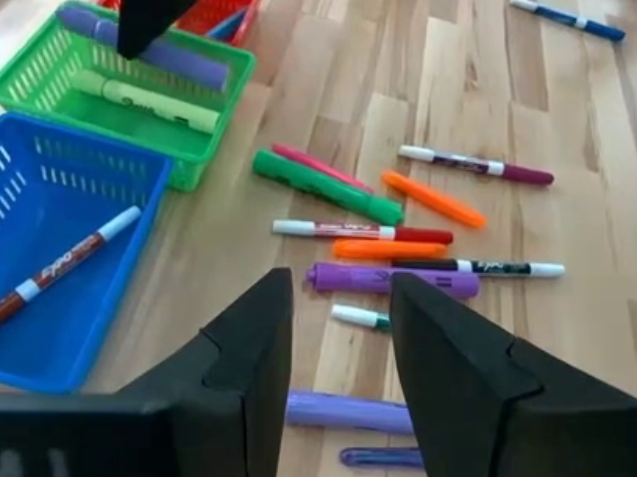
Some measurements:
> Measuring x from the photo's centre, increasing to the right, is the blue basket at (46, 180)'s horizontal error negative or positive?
negative
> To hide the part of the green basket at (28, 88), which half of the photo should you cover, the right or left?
left
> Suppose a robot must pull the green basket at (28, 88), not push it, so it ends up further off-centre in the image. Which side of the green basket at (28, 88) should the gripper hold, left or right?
left
